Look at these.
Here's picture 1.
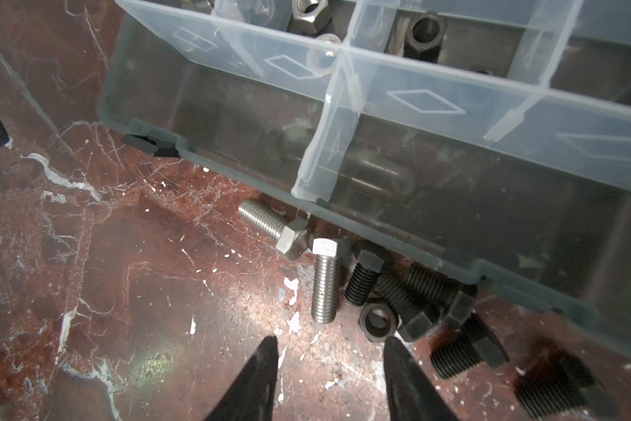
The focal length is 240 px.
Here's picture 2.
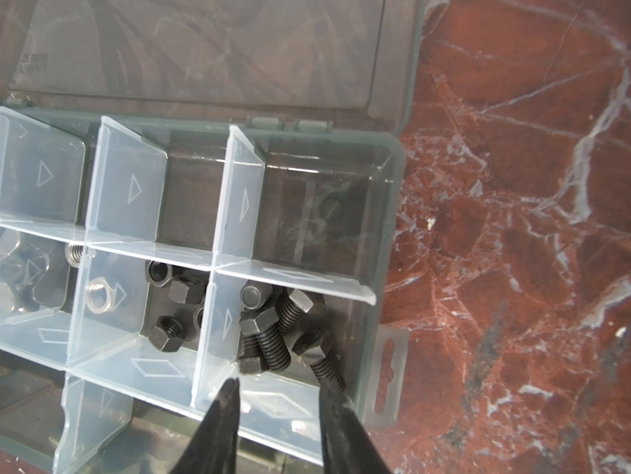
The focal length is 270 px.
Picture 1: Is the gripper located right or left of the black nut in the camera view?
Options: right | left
left
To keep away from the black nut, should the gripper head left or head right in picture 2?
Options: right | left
right
